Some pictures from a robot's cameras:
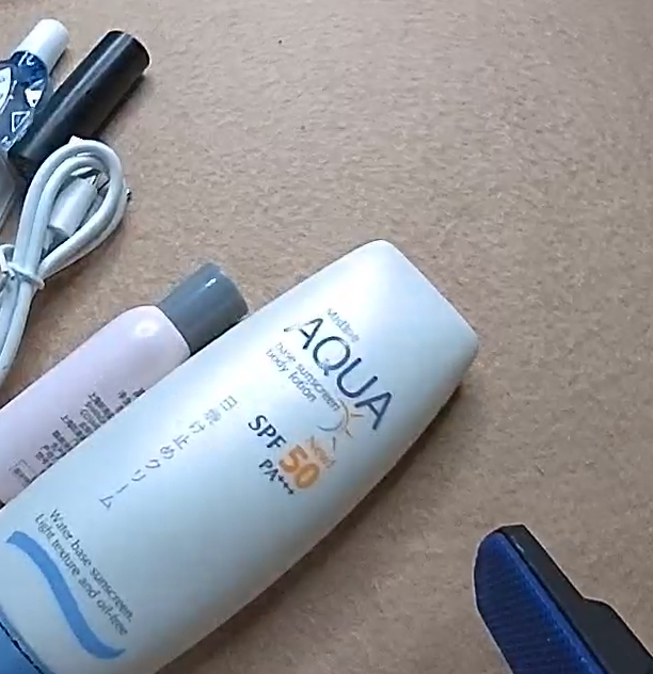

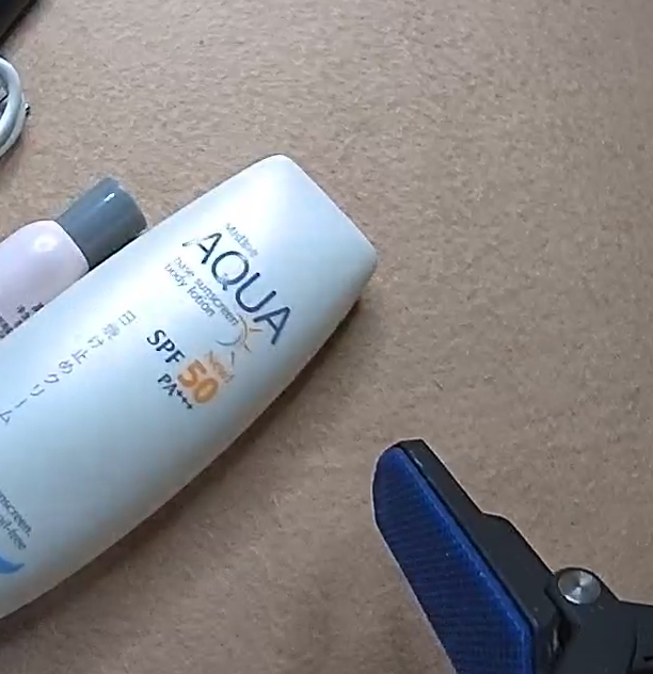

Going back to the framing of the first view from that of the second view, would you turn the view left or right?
left
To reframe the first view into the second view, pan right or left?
right
